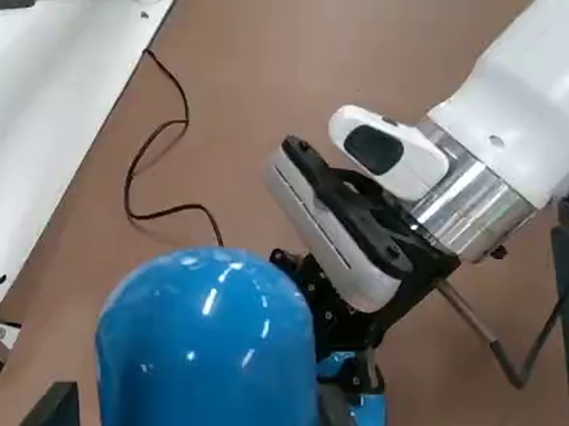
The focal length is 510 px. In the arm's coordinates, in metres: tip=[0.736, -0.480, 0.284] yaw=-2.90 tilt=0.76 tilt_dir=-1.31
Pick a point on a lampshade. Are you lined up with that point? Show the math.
Lampshade: at (205, 383)
Where the gripper would land if it went straight down: (198, 399)
Offset right in the image ≈ 0.006 m
Offset up in the image ≈ -0.012 m (measured parallel to the ground, though from here the point appears above the landing spot)
Image right, in the arm's axes = (cos(yaw), sin(yaw)) = (cos(-2.90), sin(-2.90)) = (-0.971, -0.239)
Image up, in the arm's axes = (-sin(yaw), cos(yaw)) = (0.239, -0.971)
Move = offset right * image right + offset up * image up = 0.006 * (-0.971, -0.239) + (-0.012) * (0.239, -0.971) = (-0.009, 0.010) m
Goal = tip + move = (0.736, -0.480) + (-0.009, 0.010) = (0.727, -0.470) m
Length of the move = sqrt((-0.009)^2 + 0.010^2) = 0.013 m
Lined up (within 0.02 m)? 0.013 < 0.02, so yes
